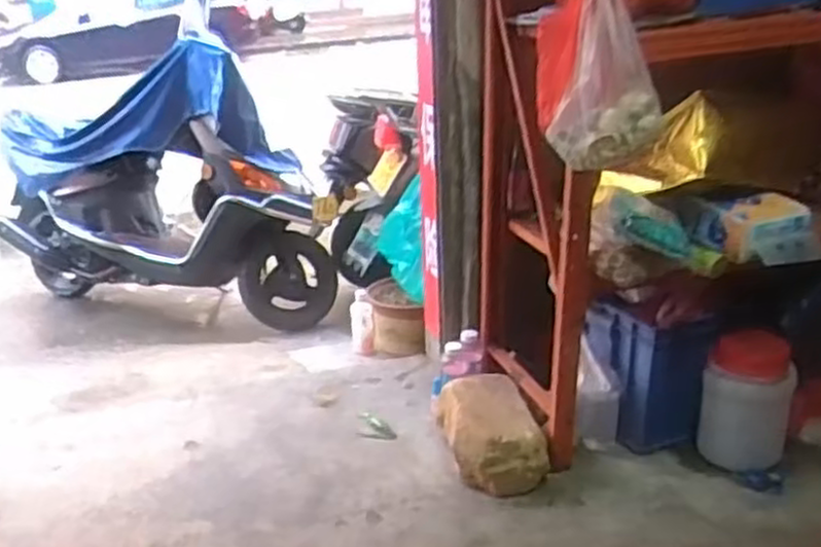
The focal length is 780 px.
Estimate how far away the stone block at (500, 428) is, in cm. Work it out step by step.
Edge pixels: (468, 375), (519, 495)
True size ≈ 30.6 cm
Size in the image = √((519 − 468)² + (495 − 375)²) = 130 px
Depth = focal length × true size / size in the image = 780 × 30.6 / 130 = 183.6 cm
